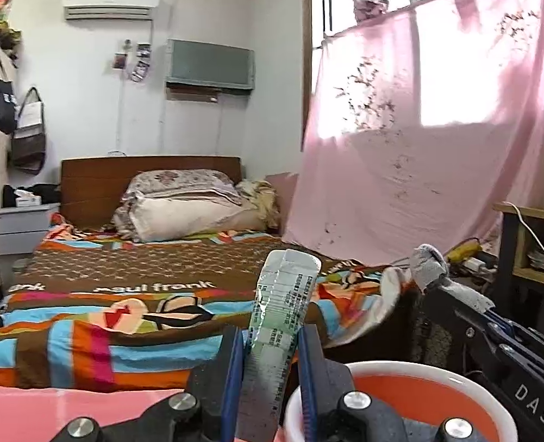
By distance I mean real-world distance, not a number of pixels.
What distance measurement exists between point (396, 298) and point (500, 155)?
1.991 ft

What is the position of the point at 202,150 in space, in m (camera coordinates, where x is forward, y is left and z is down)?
(2.631, 0.553, -0.573)

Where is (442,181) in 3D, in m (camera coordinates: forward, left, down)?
(1.118, -0.628, -0.159)

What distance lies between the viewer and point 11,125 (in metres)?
1.499

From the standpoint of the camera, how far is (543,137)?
27.92 inches

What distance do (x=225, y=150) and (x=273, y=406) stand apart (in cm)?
272.1

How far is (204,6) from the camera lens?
97.38 inches

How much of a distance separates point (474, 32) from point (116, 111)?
2.361 metres

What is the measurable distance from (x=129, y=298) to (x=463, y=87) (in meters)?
1.324

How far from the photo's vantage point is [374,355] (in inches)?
30.28

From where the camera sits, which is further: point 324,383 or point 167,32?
point 167,32

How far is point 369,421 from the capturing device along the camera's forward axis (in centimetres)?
6.1

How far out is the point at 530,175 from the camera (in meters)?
0.740

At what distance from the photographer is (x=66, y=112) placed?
6.877 feet

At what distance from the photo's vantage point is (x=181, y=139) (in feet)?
8.366

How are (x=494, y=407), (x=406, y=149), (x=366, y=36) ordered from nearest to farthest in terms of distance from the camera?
(x=494, y=407), (x=406, y=149), (x=366, y=36)

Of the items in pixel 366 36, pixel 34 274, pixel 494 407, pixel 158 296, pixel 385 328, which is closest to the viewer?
pixel 494 407

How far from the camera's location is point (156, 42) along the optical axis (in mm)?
2344

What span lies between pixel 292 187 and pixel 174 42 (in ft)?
5.090

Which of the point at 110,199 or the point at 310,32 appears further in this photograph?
the point at 110,199

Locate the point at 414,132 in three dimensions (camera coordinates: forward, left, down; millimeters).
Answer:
(1243, -577, -368)

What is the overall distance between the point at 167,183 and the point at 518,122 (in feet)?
6.229

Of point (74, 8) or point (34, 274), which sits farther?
point (74, 8)
